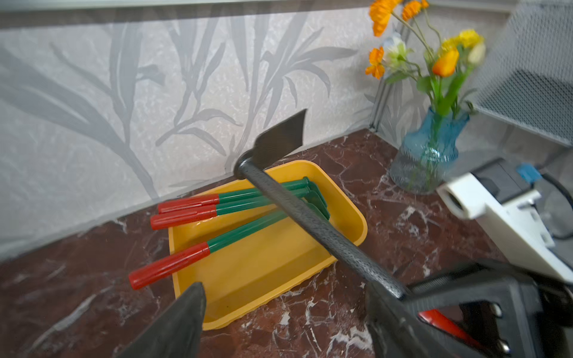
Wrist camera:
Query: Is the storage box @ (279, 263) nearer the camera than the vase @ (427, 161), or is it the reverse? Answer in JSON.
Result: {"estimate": "storage box"}
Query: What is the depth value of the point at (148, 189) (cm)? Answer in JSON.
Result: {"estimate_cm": 52.7}
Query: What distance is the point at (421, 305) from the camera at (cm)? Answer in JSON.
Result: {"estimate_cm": 16.4}
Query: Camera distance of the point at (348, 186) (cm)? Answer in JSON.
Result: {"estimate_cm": 56.4}
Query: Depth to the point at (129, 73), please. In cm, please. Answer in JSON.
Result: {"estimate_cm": 38.1}
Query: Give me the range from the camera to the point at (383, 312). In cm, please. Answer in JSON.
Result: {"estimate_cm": 7.7}
